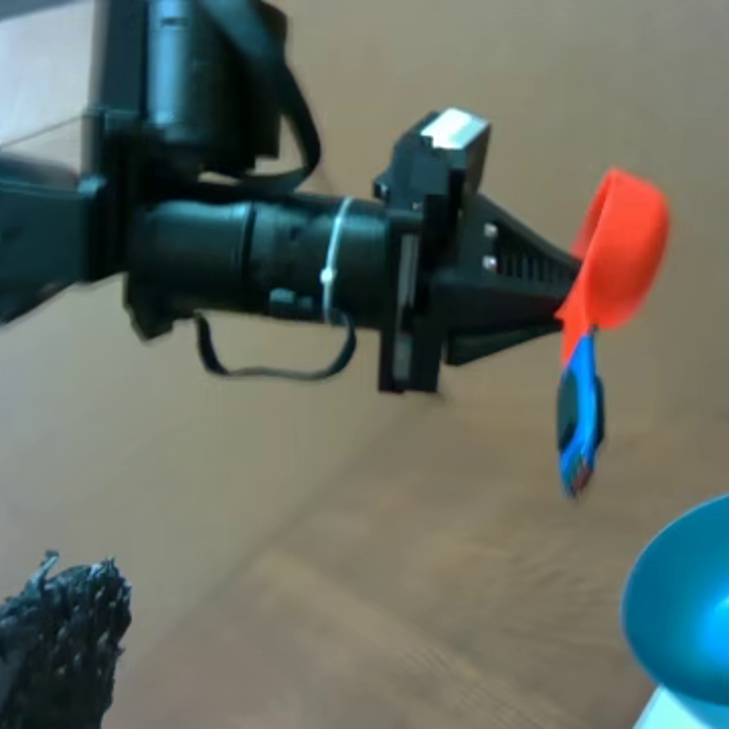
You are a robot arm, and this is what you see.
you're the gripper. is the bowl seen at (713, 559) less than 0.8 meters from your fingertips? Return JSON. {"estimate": true}
